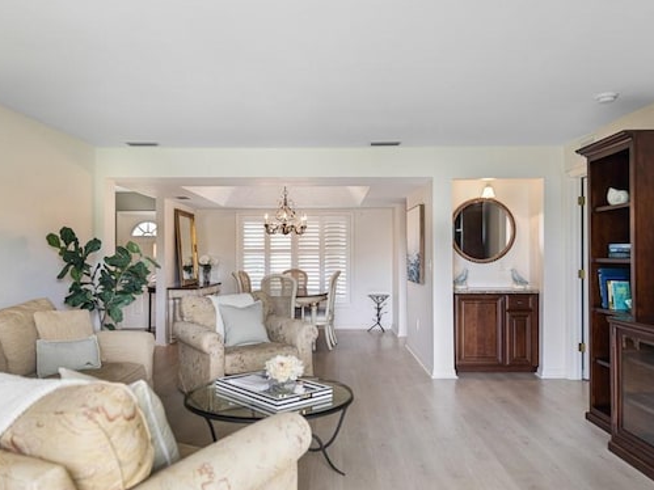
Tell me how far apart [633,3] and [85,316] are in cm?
375

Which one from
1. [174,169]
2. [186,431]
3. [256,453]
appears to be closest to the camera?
[256,453]

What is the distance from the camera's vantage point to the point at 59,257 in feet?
13.9

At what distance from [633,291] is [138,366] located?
11.0ft

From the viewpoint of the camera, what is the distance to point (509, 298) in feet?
16.9

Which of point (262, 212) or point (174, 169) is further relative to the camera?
point (262, 212)

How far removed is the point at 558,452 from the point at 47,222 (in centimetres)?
425

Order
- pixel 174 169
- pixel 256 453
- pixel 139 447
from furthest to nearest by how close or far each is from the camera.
pixel 174 169 → pixel 256 453 → pixel 139 447

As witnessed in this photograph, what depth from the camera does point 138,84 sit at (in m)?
3.03

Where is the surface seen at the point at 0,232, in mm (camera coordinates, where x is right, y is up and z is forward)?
(-2367, 90, 3462)

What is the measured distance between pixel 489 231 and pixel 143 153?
390 centimetres

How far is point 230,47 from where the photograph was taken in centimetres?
249

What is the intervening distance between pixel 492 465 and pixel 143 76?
10.3ft

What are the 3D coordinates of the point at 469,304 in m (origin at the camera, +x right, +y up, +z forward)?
(1.51, -0.63, 5.15)

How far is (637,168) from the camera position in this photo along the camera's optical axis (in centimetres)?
307

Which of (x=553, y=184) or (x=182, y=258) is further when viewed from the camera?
(x=182, y=258)

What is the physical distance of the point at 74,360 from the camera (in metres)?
3.17

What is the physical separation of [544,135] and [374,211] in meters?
3.96

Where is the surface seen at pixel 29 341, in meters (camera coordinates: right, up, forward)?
(-1.95, -0.63, 3.13)

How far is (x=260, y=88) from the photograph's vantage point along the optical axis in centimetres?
310

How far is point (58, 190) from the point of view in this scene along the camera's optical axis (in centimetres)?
420

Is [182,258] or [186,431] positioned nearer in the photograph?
[186,431]

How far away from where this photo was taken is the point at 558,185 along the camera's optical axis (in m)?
4.99
